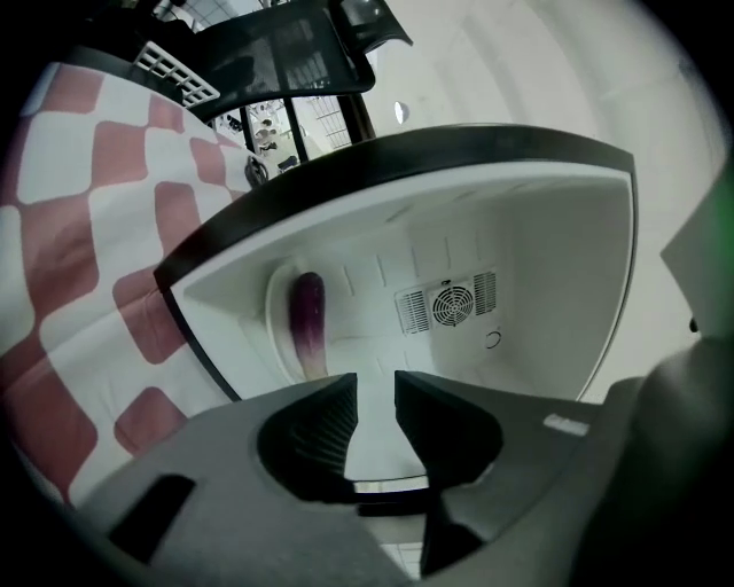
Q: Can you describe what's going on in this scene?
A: A gripper is reaching toward the open interior of a small white fridge-like box with a dark rim and a round vent at the back. A long purple vegetable rests on a pale dish inside it. A red-and-white checked cloth is on the left, and some dark furniture or equipment is in the background.
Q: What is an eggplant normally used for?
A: Cooking and eating
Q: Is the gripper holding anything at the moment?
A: No, its jaws are open and nothing is between them.
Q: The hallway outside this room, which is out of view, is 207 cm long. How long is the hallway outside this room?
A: 207 cm
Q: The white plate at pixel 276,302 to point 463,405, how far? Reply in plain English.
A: approx 225mm
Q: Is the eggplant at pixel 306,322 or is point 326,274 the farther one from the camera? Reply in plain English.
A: Point 326,274 is further away.
